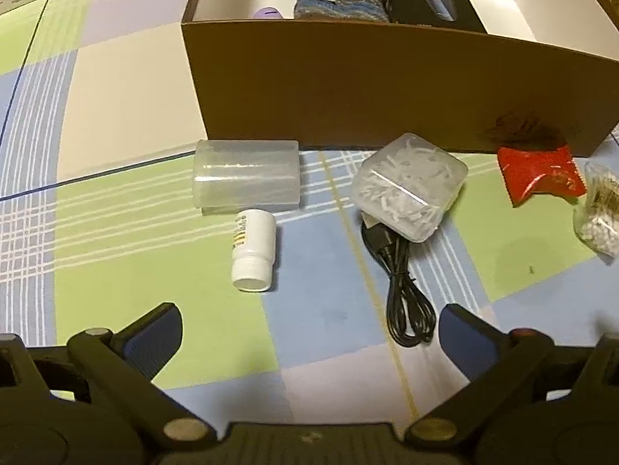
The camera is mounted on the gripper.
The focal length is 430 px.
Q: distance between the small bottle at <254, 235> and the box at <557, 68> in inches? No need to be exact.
9
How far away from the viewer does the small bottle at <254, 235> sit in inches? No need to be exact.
10
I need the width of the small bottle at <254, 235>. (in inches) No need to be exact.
1
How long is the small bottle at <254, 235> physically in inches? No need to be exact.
2
